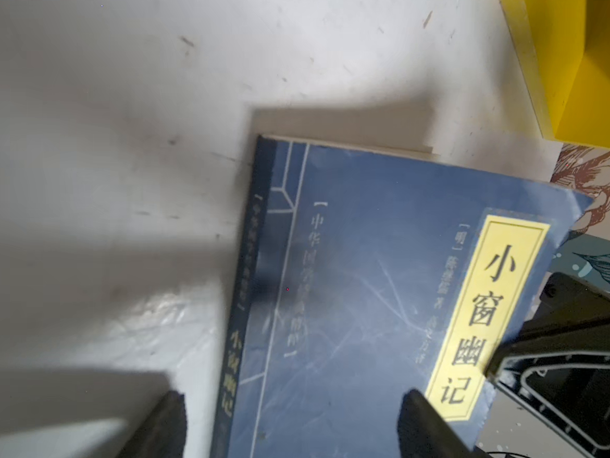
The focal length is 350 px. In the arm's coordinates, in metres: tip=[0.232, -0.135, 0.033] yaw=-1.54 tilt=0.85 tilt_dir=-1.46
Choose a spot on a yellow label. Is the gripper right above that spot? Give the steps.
Yellow label: pixel (510, 241)
Spot straight below the gripper: (257, 383)
Offset right in the picture ≈ 0.093 m
Offset up in the picture ≈ 0.020 m
Picture right, in the arm's axes = (cos(yaw), sin(yaw)) = (cos(-1.54), sin(-1.54)) = (0.031, -1.000)
Picture up, in the arm's axes = (-sin(yaw), cos(yaw)) = (1.000, 0.031)
Move = offset right × picture right + offset up × picture up = 0.093 × (0.031, -1.000) + 0.020 × (1.000, 0.031) = (0.023, -0.092) m
New position = tip + move = (0.232, -0.135) + (0.023, -0.092) = (0.255, -0.227) m
Distance to move = √(0.023² + (-0.092)²) = 0.095 m
Lined up (within 0.02 m)? 0.095 ≥ 0.02, so no
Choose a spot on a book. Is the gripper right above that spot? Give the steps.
Book: pixel (395, 254)
Spot straight below the gripper: (257, 383)
Offset right in the picture ≈ 0.045 m
Offset up in the picture ≈ 0.027 m
Picture right, in the arm's axes = (cos(yaw), sin(yaw)) = (cos(-1.54), sin(-1.54)) = (0.031, -1.000)
Picture up, in the arm's axes = (-sin(yaw), cos(yaw)) = (1.000, 0.031)
Move = offset right × picture right + offset up × picture up = 0.045 × (0.031, -1.000) + 0.027 × (1.000, 0.031) = (0.028, -0.044) m
New position = tip + move = (0.232, -0.135) + (0.028, -0.044) = (0.260, -0.179) m
Distance to move = √(0.028² + (-0.044)²) = 0.052 m
Lined up (within 0.02 m)? 0.052 ≥ 0.02, so no
